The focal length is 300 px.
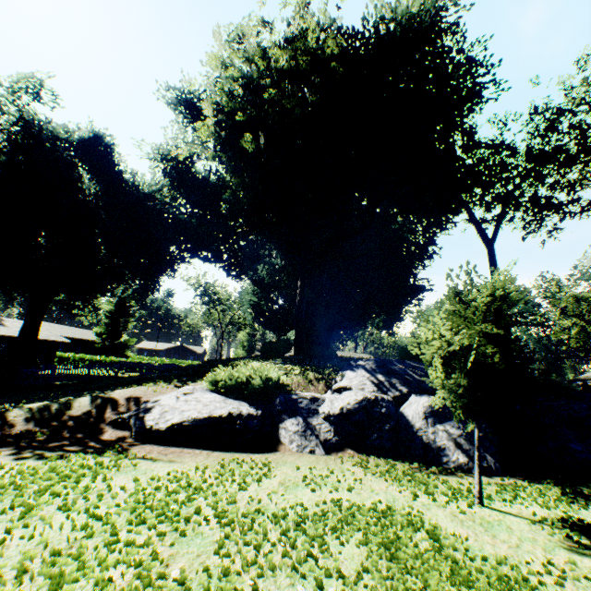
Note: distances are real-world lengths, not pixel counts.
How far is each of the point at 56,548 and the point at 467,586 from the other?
16.1 ft

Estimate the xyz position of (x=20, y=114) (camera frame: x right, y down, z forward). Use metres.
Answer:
(-26.37, -17.41, 28.36)

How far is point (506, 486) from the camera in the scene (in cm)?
723

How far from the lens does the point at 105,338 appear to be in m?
60.8

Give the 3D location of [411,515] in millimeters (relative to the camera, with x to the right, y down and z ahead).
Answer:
(2047, 3890, 5219)

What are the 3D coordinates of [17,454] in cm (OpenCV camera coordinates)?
(-589, 337, 625)

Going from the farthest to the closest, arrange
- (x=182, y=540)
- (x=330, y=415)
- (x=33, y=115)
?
(x=33, y=115) → (x=330, y=415) → (x=182, y=540)

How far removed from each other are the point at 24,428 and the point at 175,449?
4.24 m

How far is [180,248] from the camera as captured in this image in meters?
26.1

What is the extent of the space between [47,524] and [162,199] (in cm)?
3468

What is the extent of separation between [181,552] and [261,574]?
3.51 ft

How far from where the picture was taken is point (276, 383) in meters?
10.2

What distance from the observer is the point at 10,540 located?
11.8ft

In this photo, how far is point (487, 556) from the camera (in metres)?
4.20

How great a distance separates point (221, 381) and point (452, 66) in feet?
65.9

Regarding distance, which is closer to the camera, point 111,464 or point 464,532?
point 464,532

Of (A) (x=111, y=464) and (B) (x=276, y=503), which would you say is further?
(A) (x=111, y=464)

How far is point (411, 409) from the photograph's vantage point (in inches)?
378

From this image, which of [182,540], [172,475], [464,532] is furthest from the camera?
[172,475]

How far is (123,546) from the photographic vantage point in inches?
145

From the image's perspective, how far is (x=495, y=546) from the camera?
4.53 meters

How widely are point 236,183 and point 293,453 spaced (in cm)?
1940

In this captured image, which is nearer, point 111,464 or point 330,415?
point 111,464
